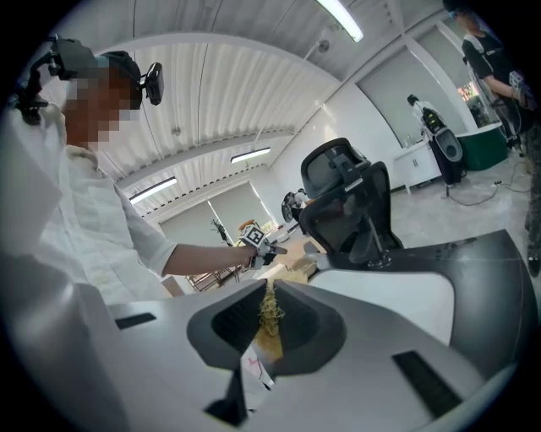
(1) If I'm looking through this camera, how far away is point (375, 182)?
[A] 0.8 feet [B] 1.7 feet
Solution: B
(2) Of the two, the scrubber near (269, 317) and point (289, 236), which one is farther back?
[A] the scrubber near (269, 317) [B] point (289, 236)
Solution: B
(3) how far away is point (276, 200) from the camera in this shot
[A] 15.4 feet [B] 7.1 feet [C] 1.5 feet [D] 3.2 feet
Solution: A
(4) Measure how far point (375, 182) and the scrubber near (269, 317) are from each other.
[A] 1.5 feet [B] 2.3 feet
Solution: B
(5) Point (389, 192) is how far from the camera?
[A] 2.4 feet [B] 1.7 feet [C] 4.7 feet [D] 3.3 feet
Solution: B
